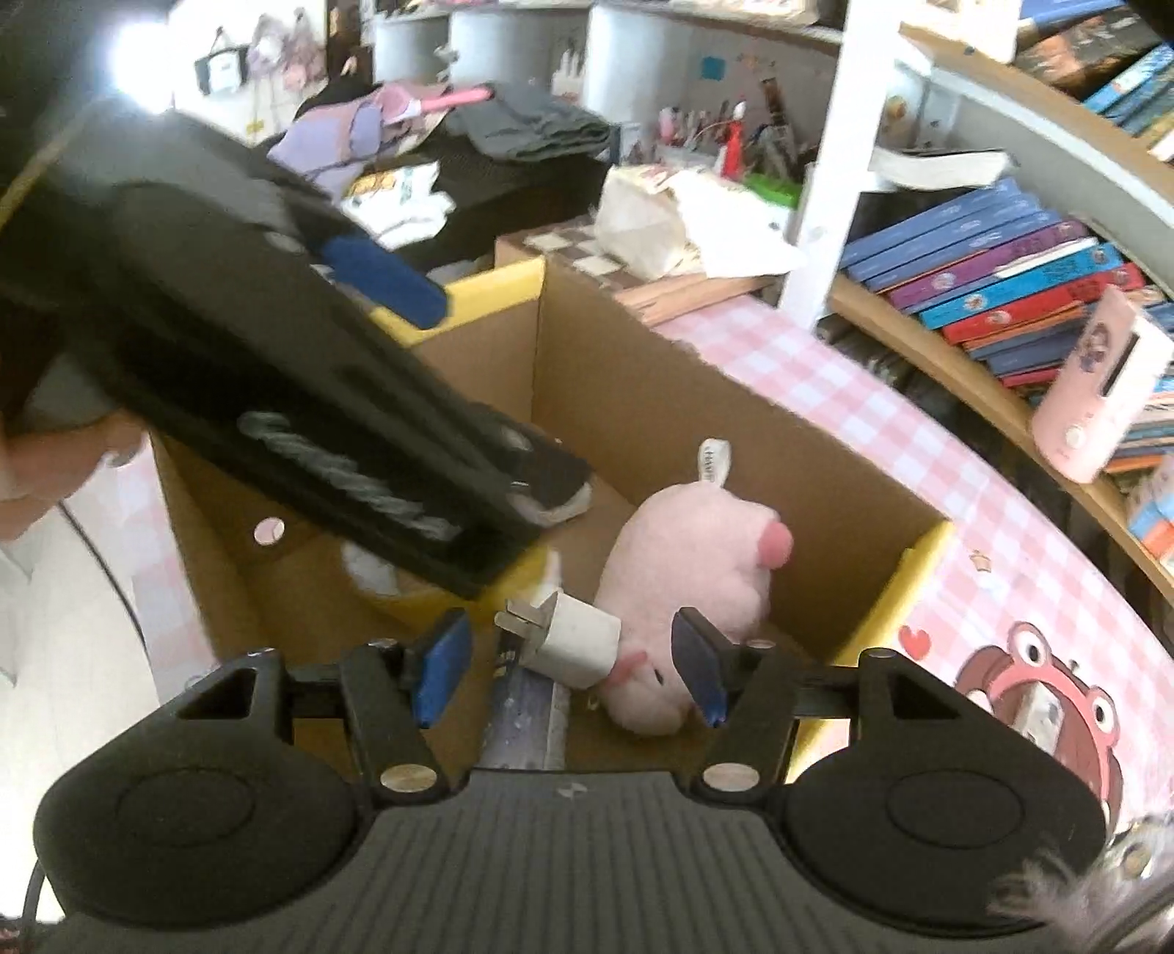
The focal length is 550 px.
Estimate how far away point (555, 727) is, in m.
0.197
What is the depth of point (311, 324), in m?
0.072
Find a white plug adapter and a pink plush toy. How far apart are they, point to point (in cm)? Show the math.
White plug adapter: pixel (573, 635), depth ≈ 19.3 cm
Pink plush toy: pixel (694, 566), depth ≈ 20.9 cm
Gap in the image plane ≈ 5.3 cm
Depth gap = 20.9 - 19.3 = 1.6 cm
Total distance = sqrt(gap in the image plane^2 + depth gap^2) = sqrt(5.3^2 + 1.6^2) = 5.5 cm
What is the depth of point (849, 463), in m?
0.192
